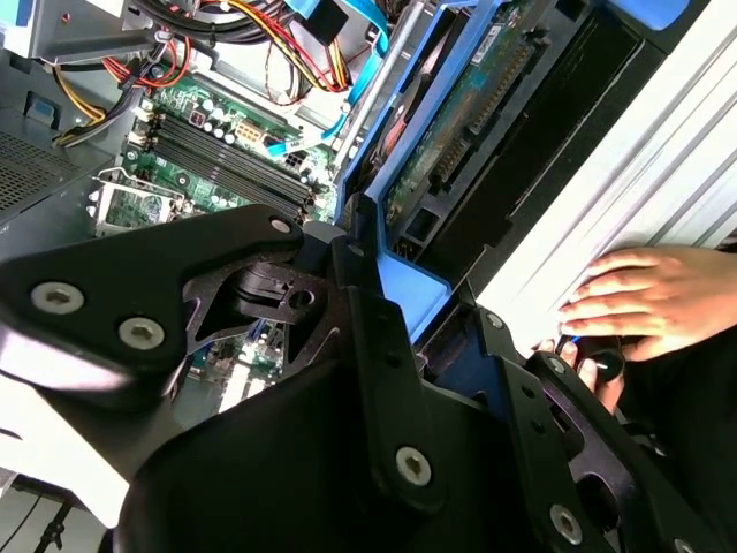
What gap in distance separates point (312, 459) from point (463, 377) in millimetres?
57

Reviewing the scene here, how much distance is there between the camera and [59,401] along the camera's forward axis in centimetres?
6.3

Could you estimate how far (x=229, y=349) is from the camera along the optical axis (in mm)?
470

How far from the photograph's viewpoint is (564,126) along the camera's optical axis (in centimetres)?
12.7

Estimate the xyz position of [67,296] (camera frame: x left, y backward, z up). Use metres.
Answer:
(0.044, -0.066, -0.003)

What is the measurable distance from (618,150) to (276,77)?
0.295 meters

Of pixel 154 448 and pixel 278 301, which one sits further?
pixel 278 301

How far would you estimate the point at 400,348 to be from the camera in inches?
3.42

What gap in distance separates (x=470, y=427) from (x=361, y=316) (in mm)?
30

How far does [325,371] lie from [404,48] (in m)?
0.186

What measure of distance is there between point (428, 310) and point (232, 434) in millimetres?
82

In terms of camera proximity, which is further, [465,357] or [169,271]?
[465,357]

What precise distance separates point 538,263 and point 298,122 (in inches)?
10.29

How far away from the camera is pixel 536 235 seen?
431 millimetres

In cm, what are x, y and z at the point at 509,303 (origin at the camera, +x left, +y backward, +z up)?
(-14.6, -46.8, -3.0)

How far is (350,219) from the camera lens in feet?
0.469

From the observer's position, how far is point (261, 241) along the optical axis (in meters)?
0.101

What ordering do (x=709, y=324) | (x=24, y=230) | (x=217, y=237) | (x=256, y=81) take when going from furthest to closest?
(x=709, y=324)
(x=256, y=81)
(x=24, y=230)
(x=217, y=237)

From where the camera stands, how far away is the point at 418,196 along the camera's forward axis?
0.140 metres

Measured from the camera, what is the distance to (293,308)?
0.111m

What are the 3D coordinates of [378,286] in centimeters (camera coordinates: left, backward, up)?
(-0.3, -10.8, -0.3)

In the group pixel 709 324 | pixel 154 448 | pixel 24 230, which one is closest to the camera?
pixel 154 448

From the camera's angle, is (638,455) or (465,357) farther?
(465,357)
